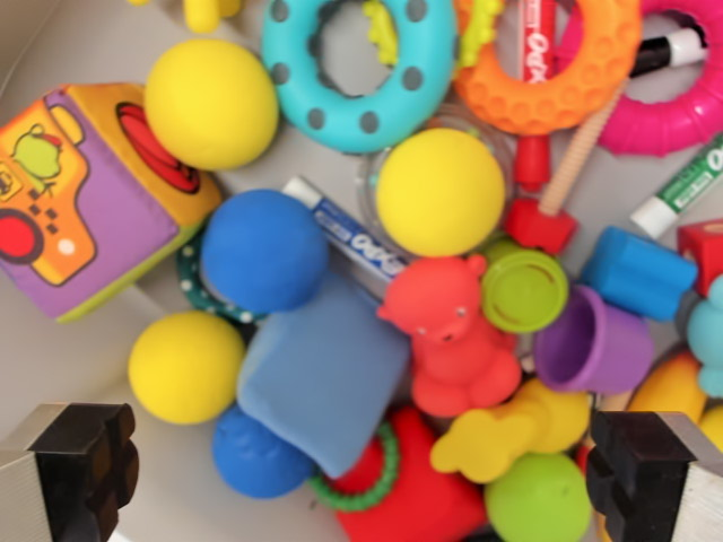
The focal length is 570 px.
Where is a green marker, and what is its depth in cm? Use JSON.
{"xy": [694, 181], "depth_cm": 29.7}
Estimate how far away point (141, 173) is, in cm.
24.5
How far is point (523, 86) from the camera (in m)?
0.272
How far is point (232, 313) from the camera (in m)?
0.333
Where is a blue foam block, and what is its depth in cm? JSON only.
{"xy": [324, 364], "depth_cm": 29.6}
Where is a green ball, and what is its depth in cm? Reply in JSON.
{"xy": [538, 503], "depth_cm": 31.5}
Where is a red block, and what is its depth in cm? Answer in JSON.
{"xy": [698, 239], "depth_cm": 29.9}
